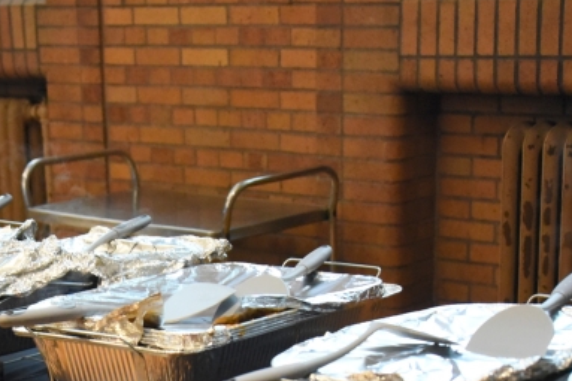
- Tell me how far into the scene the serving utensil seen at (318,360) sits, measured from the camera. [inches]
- 87.1 inches
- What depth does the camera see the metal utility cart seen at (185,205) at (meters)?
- 4.555 meters
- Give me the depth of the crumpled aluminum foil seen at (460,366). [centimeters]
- 216.1 centimeters
